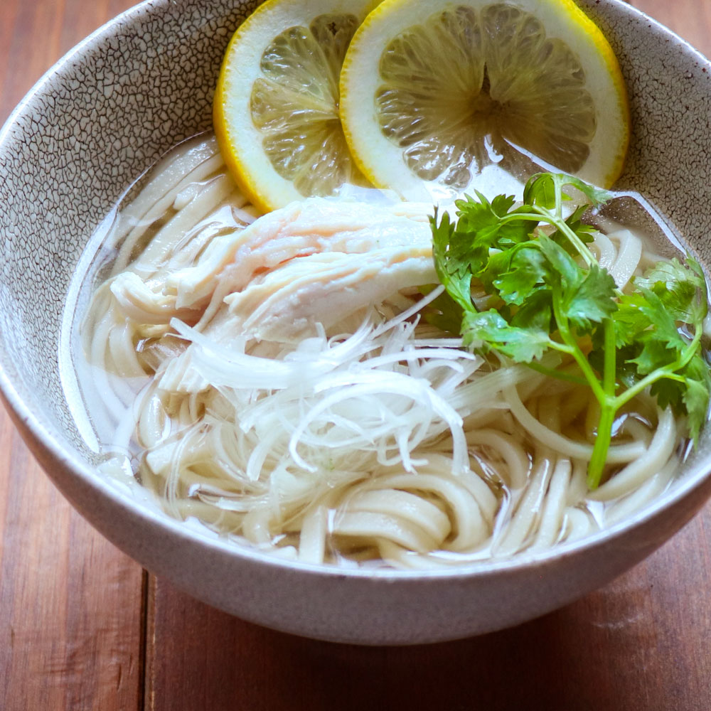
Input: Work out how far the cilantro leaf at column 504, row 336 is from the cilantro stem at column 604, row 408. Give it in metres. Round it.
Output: About 0.03m apart.
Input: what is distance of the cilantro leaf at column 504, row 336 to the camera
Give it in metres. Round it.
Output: It's about 0.29m away.
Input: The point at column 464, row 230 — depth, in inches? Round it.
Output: Its depth is about 12in.
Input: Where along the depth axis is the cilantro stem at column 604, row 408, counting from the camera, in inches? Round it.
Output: It's roughly 11in from the lens.
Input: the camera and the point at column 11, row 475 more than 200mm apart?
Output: Yes
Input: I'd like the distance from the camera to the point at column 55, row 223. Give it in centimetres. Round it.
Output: Close to 34cm.
